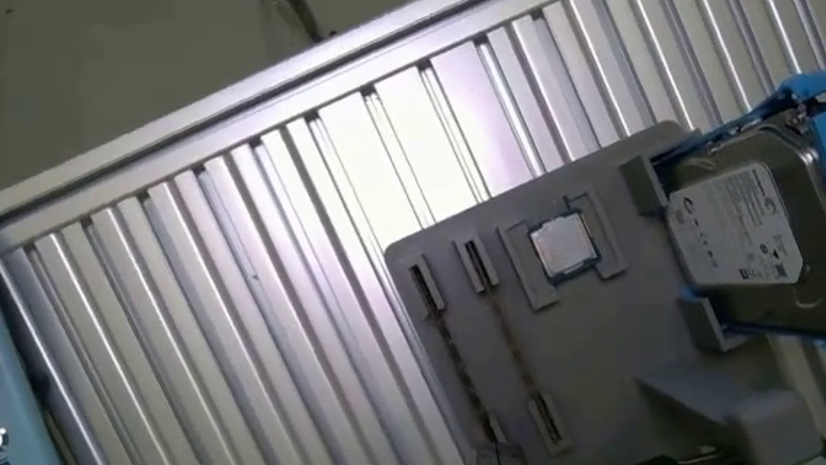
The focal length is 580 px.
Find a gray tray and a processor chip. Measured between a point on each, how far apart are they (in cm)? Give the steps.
Gray tray: pixel (613, 349), depth ≈ 36.5 cm
Processor chip: pixel (562, 246), depth ≈ 34.9 cm
Gap in the image plane ≈ 7.3 cm
Depth gap = 36.5 − 34.9 = 1.6 cm
Distance = √(gap in the image plane² + depth gap²) = √(7.3² + 1.6²) = 7.5 cm
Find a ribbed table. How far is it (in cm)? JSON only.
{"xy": [208, 333], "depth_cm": 36.7}
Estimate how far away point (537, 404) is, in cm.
35.5
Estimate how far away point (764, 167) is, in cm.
24.5
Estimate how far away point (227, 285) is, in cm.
36.5
